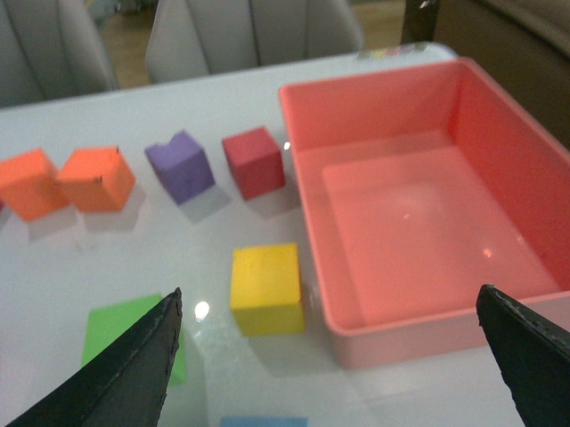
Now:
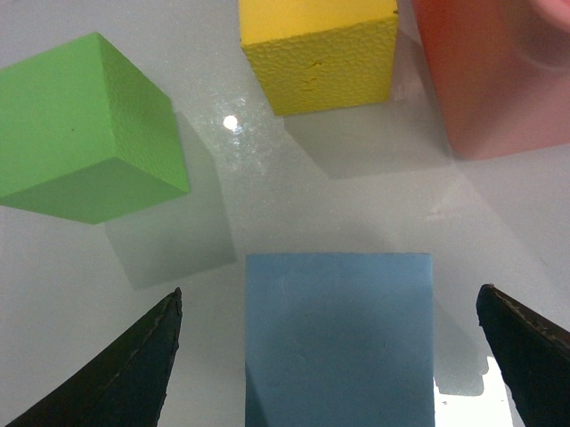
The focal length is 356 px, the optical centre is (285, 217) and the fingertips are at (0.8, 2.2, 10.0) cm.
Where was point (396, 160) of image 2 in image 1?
[308, 367]
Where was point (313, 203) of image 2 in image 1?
[260, 392]
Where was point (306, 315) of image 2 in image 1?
out of view
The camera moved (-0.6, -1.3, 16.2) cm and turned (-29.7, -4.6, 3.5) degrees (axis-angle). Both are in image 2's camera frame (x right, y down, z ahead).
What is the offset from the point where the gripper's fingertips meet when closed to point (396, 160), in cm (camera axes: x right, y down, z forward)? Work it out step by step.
Same point in image 1: (308, 367)
Lens distortion: small
Without the rotation = (308, 367) rotated by (29.7, 4.6, -3.5) degrees = (338, 172)
Shift in x = 338 - 396 = -58 px
Pixels from centre = 338 - 285 = 53 px
Depth = (focal length · move right - pixels from centre · move ahead) / shift = (356 · (-0.6) - 53 · 16.2) / (-58) = (-213.6 - 858.6) / (-58) = -1072.2 / (-58) = 18.5 cm
Right of the camera = (x - centre x) · depth / focal length = (396 - 285) · 18.5 / 356 = 5.8 cm
Down from the camera = (y - centre y) · depth / focal length = (160 - 217) · 18.5 / 356 = -3.0 cm
From the fingertips = (right, down, depth) - fingertips = (5.8, -3.0, 18.5) - (0.8, 2.2, 10.0) = (5.0, -5.2, 8.5) cm
Between the fingers? no
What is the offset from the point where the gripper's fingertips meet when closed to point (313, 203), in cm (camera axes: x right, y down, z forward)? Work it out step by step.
Same point in image 1: (260, 392)
Lens distortion: small, but the parallax is too slight for a reliable depth
Estimated depth ≈ 19.0 cm
Right of the camera = (x - centre x) · depth / focal length = (313 - 285) · 19.0 / 356 = 1.5 cm
Down from the camera = (y - centre y) · depth / focal length = (203 - 217) · 19.0 / 356 = -0.7 cm
From the fingertips = (right, down, depth) - fingertips = (1.5, -0.7, 19.0) - (0.8, 2.2, 10.0) = (0.7, -2.9, 9.0) cm
Between the fingers? no
